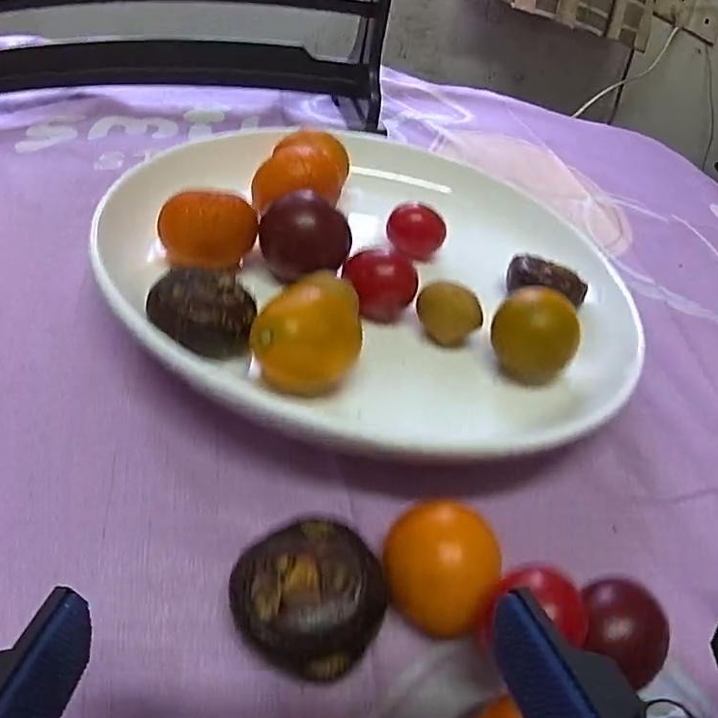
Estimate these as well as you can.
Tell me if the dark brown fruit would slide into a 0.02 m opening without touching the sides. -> no
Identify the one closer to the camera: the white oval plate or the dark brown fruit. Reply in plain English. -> Between the dark brown fruit and the white oval plate, the nearer to the camera turns out to be the dark brown fruit.
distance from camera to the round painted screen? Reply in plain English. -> Measured from the camera, the round painted screen is 0.369 m away.
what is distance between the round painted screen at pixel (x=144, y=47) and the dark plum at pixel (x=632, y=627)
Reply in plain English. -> A string stretched from the round painted screen to the dark plum would measure 0.466 m.
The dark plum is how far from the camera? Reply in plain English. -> The dark plum appears at a camera distance of 0.141 m.
